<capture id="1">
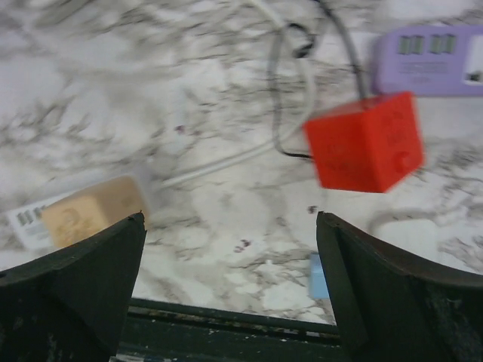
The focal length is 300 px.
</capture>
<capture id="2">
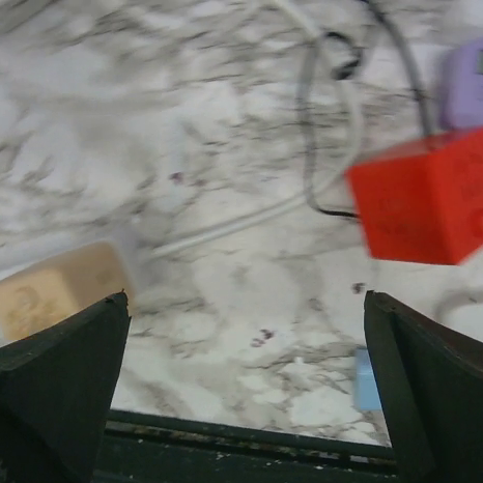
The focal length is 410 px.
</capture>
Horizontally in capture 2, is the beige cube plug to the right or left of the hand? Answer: Left.
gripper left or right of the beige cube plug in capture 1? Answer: Right.
